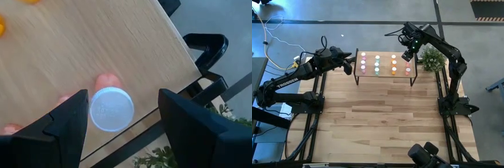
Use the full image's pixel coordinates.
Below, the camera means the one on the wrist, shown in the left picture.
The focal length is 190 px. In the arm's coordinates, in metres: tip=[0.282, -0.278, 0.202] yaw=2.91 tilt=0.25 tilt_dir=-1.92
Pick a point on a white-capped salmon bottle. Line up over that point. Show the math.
White-capped salmon bottle: at (112, 108)
Spot straight below the gripper: (118, 76)
Gap right in the picture ≈ -0.007 m
Gap up in the picture ≈ -0.020 m
Picture right, in the arm's axes = (cos(yaw), sin(yaw)) = (cos(2.91), sin(2.91)) = (-0.973, 0.230)
Picture up, in the arm's axes = (-sin(yaw), cos(yaw)) = (-0.230, -0.973)
Move = gap right · picture right + gap up · picture up = -0.007 · (-0.973, 0.230) + (-0.020) · (-0.230, -0.973) = (0.011, 0.018) m
Target = tip + move = (0.282, -0.278) + (0.011, 0.018) = (0.293, -0.260) m
Distance to move = √(0.011² + 0.018²) = 0.021 m
Lined up before moving (within 0.02 m)? 0.021 ≥ 0.02, so no
